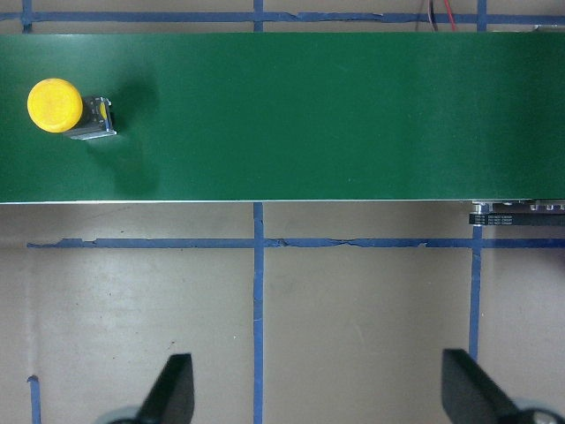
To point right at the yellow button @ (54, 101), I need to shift 7.5 inches left and 5.1 inches up.
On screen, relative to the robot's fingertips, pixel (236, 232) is higher.
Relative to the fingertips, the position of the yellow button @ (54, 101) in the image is higher.
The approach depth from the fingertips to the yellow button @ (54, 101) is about 6.5 inches.
